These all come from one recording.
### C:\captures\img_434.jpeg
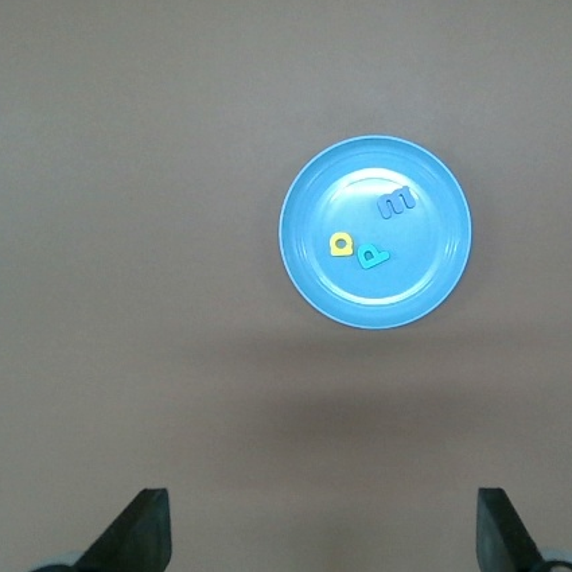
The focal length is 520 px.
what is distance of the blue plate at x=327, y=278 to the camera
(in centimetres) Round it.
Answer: 56 centimetres.
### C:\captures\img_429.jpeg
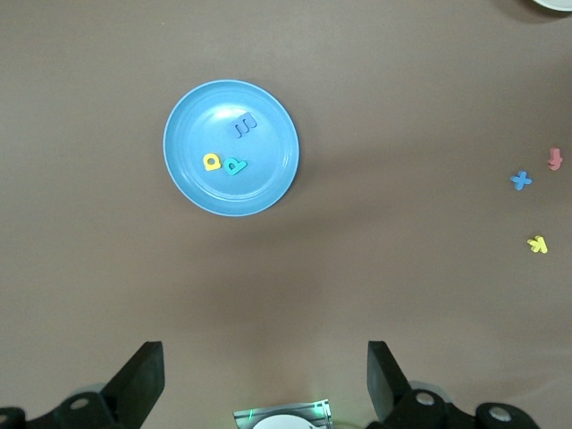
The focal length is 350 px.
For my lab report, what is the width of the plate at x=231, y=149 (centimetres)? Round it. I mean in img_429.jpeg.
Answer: 20 centimetres.
